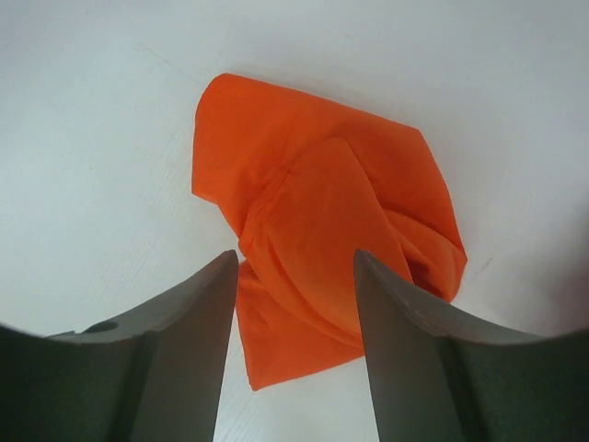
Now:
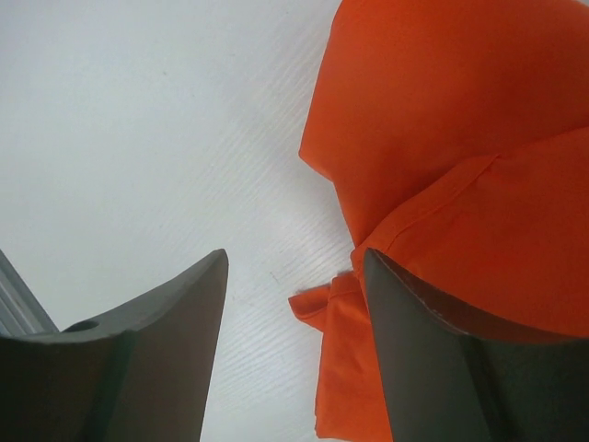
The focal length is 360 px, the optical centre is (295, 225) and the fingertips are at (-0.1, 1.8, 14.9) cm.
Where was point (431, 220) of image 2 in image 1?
[269, 208]
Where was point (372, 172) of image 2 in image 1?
[234, 191]
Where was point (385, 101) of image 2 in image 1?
[232, 150]
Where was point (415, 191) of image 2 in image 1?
[259, 196]
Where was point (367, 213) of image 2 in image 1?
[238, 215]
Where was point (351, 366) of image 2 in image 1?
[259, 322]
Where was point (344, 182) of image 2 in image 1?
[221, 201]
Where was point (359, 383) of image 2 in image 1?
[268, 333]
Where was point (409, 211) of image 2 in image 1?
[258, 208]
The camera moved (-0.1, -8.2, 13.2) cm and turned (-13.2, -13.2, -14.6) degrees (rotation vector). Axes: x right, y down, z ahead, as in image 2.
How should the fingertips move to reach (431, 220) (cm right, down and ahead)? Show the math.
Match in image 1: (269, 208)
Lens distortion: small
Corrected for the turn = (269, 208) rotated by (13.2, 13.2, 14.6) degrees = (369, 127)
Parallax in y = 127 - 220 = -93 px
Pixels from centre = 127 - 225 = -98 px
Depth = (focal length * move down - pixels from centre * move ahead) / parallax = (360 * (-8.2) - (-98) * 13.2) / (-93) = (-2952 - (-1293.6)) / (-93) = -1658.4 / (-93) = 17.8 cm
Right of the camera = (x - centre x) * depth / focal length = (431 - 295) * 17.8 / 360 = 6.7 cm
Down from the camera = (y - centre y) * depth / focal length = (220 - 225) * 17.8 / 360 = -0.2 cm
From the fingertips = (right, down, depth) - fingertips = (6.7, -0.2, 17.8) - (-0.1, 1.8, 14.9) = (6.8, -2.0, 2.9) cm
If I closed now, would that point be between the fingertips? no
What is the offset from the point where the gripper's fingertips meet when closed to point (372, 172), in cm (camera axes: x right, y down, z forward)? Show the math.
Match in image 1: (234, 191)
Lens distortion: small
Corrected for the turn = (234, 191) rotated by (13.2, 13.2, 14.6) degrees = (338, 101)
Parallax in y = 101 - 172 = -71 px
Pixels from centre = 101 - 225 = -124 px
Depth = (focal length * move down - pixels from centre * move ahead) / parallax = (360 * (-8.2) - (-124) * 13.2) / (-71) = (-2952 - (-1636.8)) / (-71) = -1315.2 / (-71) = 18.5 cm
Right of the camera = (x - centre x) * depth / focal length = (372 - 295) * 18.5 / 360 = 4.0 cm
Down from the camera = (y - centre y) * depth / focal length = (172 - 225) * 18.5 / 360 = -2.7 cm
From the fingertips = (right, down, depth) - fingertips = (4.0, -2.7, 18.5) - (-0.1, 1.8, 14.9) = (4.1, -4.5, 3.6) cm
If I closed now, would that point be between the fingertips? no
